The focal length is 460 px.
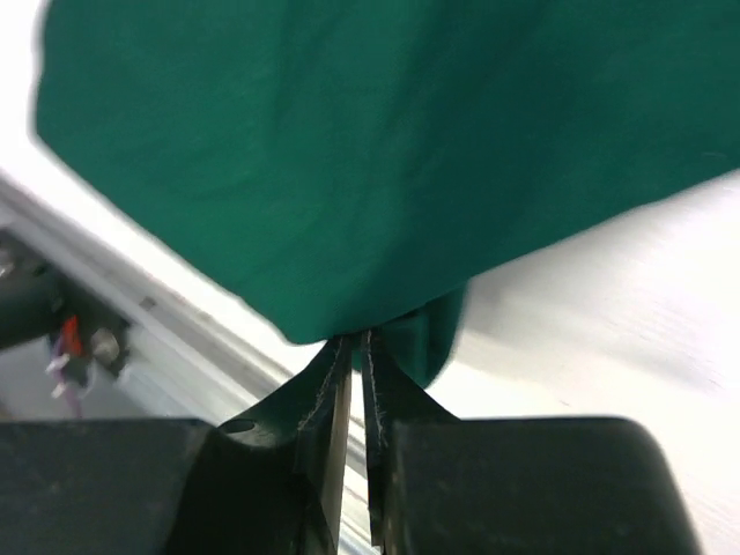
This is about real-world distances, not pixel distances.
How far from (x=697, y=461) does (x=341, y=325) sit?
0.468 feet

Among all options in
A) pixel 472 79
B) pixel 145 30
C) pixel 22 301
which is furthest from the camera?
pixel 22 301

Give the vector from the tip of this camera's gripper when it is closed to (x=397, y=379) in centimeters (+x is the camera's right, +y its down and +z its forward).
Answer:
(1.1, 0.2, -5.0)

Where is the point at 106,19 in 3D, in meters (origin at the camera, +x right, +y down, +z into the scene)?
(-0.109, -0.108, 0.186)

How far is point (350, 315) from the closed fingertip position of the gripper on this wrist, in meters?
0.008

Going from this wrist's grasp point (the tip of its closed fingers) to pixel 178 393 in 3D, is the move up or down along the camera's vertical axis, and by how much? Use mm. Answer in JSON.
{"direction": "down", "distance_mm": 65}

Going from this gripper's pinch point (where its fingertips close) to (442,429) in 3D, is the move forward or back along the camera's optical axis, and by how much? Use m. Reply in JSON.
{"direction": "back", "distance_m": 0.115}

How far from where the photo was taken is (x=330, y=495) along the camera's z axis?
0.069 metres

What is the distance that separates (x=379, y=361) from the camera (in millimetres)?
112

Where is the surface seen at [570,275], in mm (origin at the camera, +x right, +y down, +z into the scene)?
(75, -2, 173)

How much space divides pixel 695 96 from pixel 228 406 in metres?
0.296

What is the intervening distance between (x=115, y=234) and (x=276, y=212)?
0.704ft

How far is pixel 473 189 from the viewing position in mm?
143

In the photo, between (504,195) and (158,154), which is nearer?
(504,195)

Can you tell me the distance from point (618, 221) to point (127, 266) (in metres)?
0.314

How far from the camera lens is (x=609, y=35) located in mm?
120

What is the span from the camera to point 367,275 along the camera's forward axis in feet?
0.494

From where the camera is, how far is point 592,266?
169 millimetres

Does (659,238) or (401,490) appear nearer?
(401,490)

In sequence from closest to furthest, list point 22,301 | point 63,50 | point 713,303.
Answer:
point 713,303 < point 63,50 < point 22,301

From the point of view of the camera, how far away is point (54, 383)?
46.1 centimetres

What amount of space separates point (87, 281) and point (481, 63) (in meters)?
0.360

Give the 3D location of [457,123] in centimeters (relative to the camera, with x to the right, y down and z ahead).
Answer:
(2.6, -4.7, 13.7)

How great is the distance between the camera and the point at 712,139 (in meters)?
0.126

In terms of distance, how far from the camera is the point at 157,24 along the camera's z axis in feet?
0.573

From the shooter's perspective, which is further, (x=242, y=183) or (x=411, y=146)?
(x=242, y=183)

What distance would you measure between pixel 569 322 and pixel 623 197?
5.6 cm
